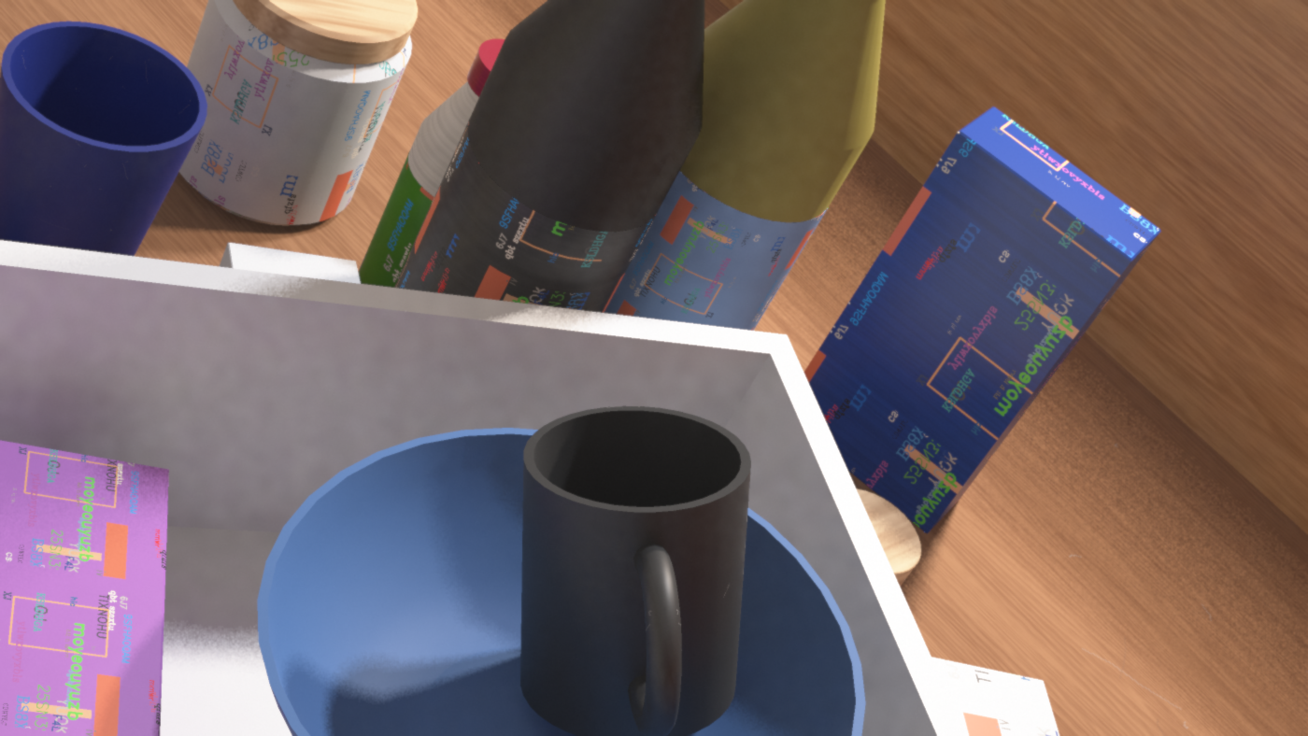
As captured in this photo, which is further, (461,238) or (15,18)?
(15,18)

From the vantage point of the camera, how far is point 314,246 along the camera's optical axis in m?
0.86

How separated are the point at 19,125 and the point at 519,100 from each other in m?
0.19

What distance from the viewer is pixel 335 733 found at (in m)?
0.58

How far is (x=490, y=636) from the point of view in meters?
0.64

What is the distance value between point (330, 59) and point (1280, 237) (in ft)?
1.61

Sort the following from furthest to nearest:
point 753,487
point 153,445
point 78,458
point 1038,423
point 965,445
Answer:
point 1038,423
point 965,445
point 753,487
point 153,445
point 78,458

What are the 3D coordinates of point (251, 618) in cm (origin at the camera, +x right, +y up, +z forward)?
(-14.2, -8.9, 69.9)

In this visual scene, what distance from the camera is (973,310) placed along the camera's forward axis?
2.753 ft

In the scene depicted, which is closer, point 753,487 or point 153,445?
point 153,445

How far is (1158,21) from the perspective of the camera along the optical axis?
1.01m

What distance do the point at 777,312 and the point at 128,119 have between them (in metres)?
0.34

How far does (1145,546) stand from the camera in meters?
0.96

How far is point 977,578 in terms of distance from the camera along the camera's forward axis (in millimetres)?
888

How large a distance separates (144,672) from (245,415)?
0.13 m

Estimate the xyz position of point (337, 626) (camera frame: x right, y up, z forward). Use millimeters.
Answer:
(-97, -79, 608)

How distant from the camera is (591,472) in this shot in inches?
24.47
